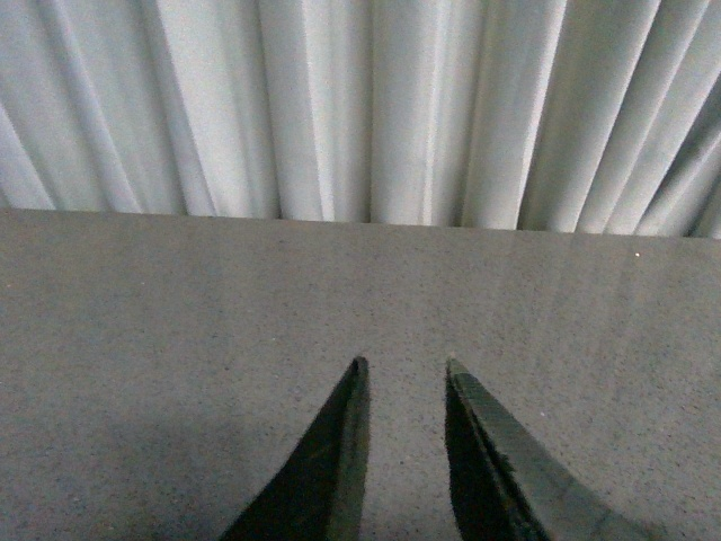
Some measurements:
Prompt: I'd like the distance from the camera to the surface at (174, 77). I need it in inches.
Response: 20.4 inches

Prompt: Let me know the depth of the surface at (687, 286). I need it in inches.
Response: 20.7 inches

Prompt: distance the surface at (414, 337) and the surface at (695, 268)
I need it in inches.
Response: 15.6 inches

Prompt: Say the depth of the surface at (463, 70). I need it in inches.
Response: 21.4 inches

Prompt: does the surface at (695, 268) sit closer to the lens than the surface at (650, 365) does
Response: no

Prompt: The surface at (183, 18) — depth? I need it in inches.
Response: 19.3 inches

